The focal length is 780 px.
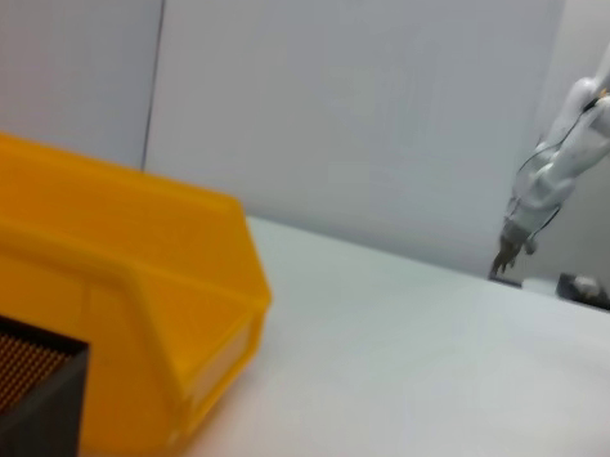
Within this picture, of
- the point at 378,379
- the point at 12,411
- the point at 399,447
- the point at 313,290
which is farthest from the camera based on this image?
the point at 313,290

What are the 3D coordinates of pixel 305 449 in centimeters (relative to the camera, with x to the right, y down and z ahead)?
(0.0, 12.9, 45.9)

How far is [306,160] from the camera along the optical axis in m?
0.862

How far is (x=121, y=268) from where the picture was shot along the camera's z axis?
14.57 inches

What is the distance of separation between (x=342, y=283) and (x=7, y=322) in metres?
0.431

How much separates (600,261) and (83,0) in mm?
2185

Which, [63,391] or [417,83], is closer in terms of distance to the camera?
[63,391]

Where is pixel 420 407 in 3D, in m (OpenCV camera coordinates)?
(0.077, 0.120, 0.533)

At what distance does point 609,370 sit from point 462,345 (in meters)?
0.121

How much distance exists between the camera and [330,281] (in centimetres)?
72.0

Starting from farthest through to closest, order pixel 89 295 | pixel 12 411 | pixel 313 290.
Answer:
pixel 313 290
pixel 89 295
pixel 12 411

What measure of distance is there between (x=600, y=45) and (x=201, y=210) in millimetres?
2201

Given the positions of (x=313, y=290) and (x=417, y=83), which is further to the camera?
(x=417, y=83)

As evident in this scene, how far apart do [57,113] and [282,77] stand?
25.9cm

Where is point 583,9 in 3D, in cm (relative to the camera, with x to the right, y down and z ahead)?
(83.5, -65.9, 239.4)

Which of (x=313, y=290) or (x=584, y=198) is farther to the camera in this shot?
(x=584, y=198)

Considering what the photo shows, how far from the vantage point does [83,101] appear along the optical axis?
0.736 meters

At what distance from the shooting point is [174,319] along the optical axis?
0.510 meters

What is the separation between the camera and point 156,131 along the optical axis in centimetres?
88.9

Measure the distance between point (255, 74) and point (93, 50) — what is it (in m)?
0.185

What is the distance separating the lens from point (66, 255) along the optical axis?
37.8 cm

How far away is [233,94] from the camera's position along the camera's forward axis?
2.827 ft

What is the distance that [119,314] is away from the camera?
38.2 centimetres
